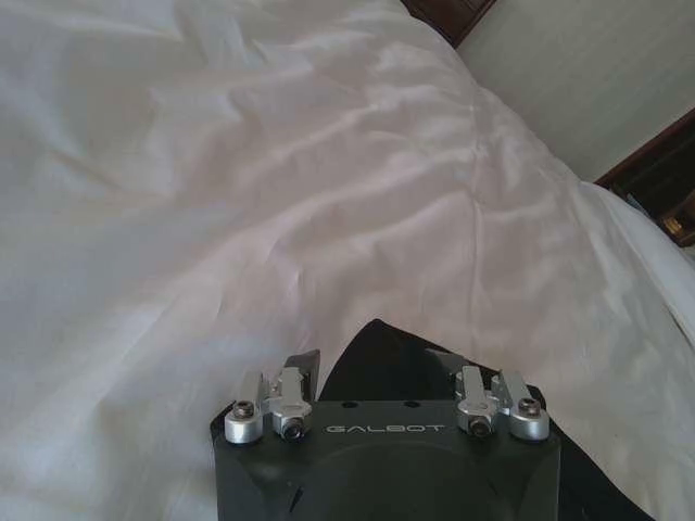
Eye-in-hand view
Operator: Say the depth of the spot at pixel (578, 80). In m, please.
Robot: It's roughly 2.96 m from the lens.
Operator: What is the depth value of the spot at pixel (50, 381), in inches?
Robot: The spot at pixel (50, 381) sits about 6 in away.
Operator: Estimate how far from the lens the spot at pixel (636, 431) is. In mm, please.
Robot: Maybe 472 mm.
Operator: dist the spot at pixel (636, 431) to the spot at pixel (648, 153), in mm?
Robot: approx 3275 mm
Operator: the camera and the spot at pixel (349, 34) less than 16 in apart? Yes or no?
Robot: no
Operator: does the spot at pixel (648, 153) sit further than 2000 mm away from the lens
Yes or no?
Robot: yes
